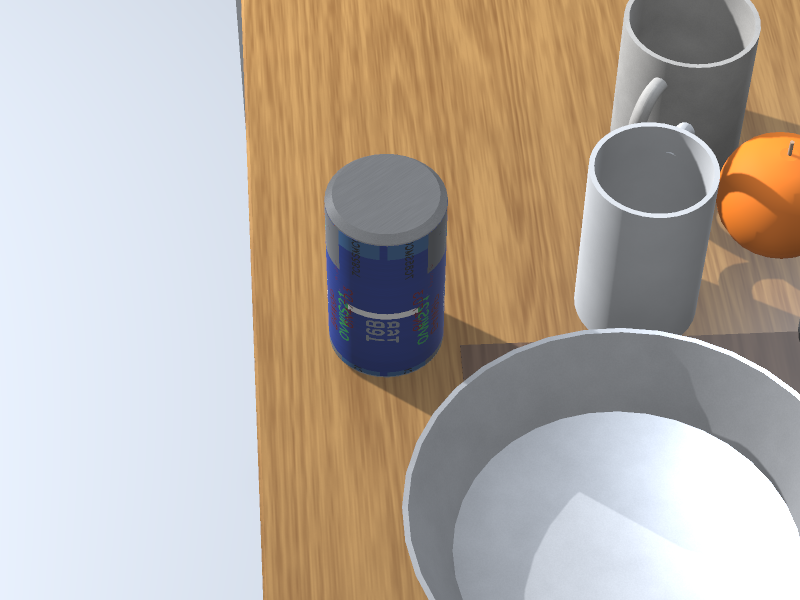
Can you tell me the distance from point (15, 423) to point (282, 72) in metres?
1.04

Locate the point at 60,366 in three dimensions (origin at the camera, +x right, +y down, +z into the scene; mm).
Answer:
(-385, 75, 2298)

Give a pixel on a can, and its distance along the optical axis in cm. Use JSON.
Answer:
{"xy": [386, 263], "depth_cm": 107.4}

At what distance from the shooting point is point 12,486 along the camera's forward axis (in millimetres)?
2193

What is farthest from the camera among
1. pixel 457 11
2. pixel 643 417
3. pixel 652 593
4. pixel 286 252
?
pixel 457 11

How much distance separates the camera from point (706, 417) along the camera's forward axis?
1.12 metres

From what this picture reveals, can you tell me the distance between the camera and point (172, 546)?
2145 millimetres

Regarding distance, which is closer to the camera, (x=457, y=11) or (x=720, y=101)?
(x=720, y=101)

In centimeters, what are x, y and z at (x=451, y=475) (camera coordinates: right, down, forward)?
(2.8, 9.4, 108.9)

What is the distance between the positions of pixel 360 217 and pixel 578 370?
15.5 cm

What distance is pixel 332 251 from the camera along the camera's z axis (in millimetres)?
1093

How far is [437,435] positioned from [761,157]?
262 mm

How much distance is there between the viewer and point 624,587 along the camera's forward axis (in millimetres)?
1062

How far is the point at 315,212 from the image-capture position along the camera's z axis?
1.24 meters

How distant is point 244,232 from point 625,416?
4.399ft

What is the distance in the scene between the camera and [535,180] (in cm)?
125.4

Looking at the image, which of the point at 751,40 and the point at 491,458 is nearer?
the point at 491,458

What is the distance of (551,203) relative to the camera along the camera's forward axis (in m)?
1.24
